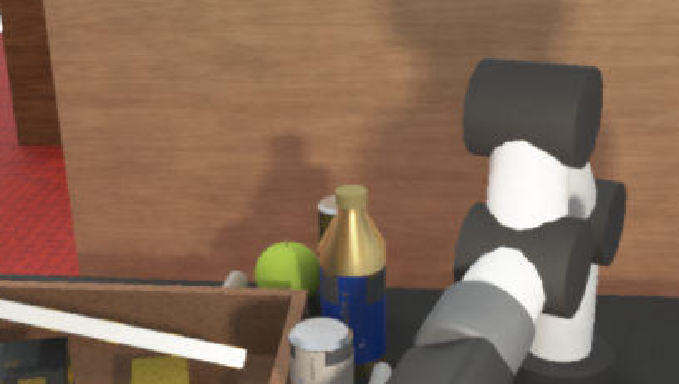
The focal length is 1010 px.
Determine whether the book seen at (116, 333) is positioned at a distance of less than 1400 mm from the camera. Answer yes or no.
Yes.
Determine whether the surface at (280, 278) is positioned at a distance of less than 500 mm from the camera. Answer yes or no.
No.
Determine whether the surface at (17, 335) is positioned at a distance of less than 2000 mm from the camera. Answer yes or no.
Yes.
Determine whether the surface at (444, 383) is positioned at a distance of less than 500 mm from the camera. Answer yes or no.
No.
